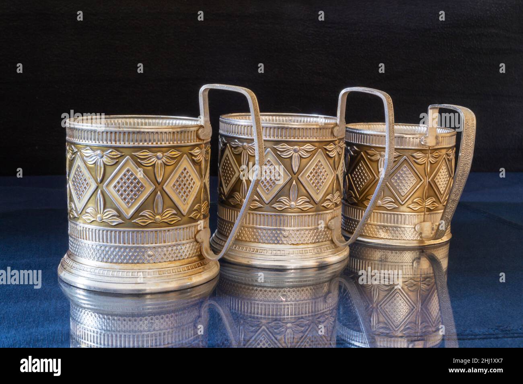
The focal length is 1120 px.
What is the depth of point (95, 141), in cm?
55.0
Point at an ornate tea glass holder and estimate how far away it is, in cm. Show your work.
Position in the image: (144, 200)
Edge pixels: (97, 290), (208, 84)
Span in the image = √((208 − 97)² + (290 − 84)²) = 234 px
Physical span ≈ 11.6 cm
Distance = focal length × physical span ÷ span in the image = 1120 × 11.6 ÷ 234 = 55.5 cm
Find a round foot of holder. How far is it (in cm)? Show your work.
Position in the image: (135, 275)
Edge pixels: (58, 275), (215, 275)
Span in the image = 215 − 58 = 157 px
Physical span ≈ 7.8 cm
Distance = focal length × physical span ÷ span in the image = 1120 × 7.8 ÷ 157 = 55.6 cm
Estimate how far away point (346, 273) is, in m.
0.608
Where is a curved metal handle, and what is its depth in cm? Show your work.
Position in the image: (256, 167)
Edge pixels: (221, 257), (235, 85)
Span in the image = √((235 − 221)² + (257 − 85)²) = 173 px
Physical span ≈ 8.6 cm
Distance = focal length × physical span ÷ span in the image = 1120 × 8.6 ÷ 173 = 55.7 cm
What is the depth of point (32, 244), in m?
0.651
